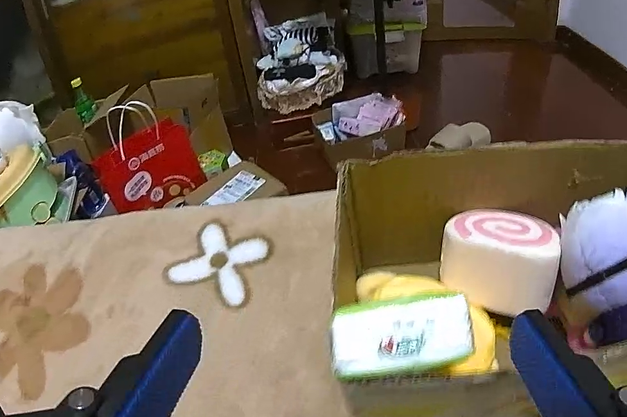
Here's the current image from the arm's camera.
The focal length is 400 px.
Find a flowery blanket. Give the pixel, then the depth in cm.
x=41, y=298, 30.4 centimeters
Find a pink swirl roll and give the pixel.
x=500, y=260
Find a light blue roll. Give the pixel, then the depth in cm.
Not in this picture.
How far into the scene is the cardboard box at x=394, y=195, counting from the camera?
26.1 centimeters.
